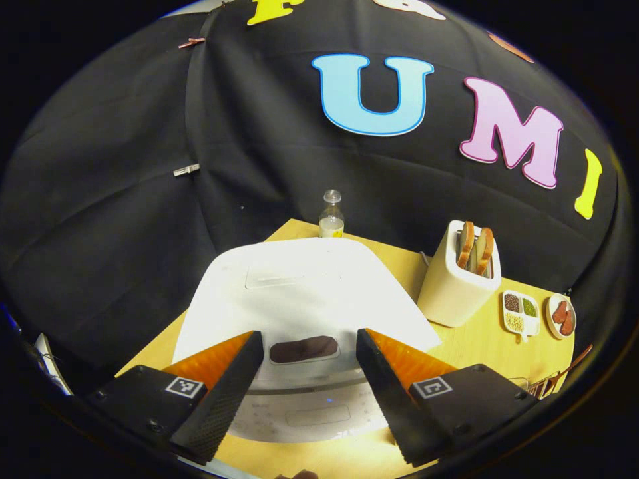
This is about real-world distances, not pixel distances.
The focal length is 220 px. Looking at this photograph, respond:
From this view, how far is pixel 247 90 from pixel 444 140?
1.970ft

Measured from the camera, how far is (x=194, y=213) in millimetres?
747

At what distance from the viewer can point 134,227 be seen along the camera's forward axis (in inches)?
20.82

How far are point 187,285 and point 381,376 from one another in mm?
956

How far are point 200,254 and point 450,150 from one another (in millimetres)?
1007

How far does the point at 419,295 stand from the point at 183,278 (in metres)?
0.89

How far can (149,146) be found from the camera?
0.48 m

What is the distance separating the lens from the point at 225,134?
609 mm

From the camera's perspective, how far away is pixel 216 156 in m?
0.66

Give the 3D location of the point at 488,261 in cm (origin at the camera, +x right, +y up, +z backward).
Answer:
(30.3, -4.1, -29.0)

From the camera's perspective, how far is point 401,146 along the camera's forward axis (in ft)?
1.57

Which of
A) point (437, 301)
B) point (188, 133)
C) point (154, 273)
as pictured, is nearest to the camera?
point (437, 301)

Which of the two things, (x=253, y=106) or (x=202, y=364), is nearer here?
(x=202, y=364)

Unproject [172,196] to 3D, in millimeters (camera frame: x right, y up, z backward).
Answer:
(-538, 185, -636)

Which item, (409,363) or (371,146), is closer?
(409,363)

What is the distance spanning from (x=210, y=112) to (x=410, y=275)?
87.2cm

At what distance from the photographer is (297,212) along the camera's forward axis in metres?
0.70

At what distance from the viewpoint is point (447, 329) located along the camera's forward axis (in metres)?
0.36

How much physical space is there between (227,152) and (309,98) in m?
0.36

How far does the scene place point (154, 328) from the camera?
65.9cm

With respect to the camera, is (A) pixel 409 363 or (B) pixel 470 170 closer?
(A) pixel 409 363

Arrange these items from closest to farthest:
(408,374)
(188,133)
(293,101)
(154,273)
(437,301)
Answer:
(408,374) → (437,301) → (293,101) → (188,133) → (154,273)

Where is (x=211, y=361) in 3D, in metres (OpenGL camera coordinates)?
(-0.063, -0.083, -0.095)
